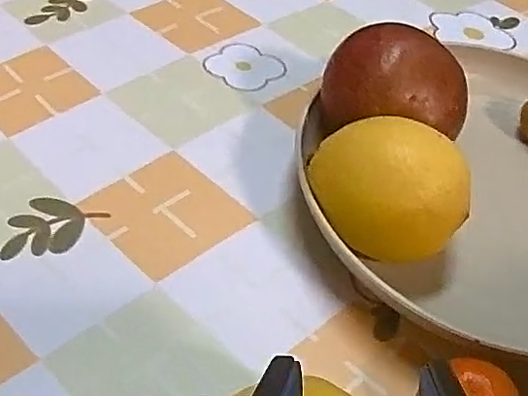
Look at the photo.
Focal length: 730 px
To find the lemon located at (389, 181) in a copy of this photo rotated 180 degrees, should you look on the left or right?
=> Left
If I push the lemon from its right side, will it move toward the centre or away from the centre of the photo?
=> Toward the centre
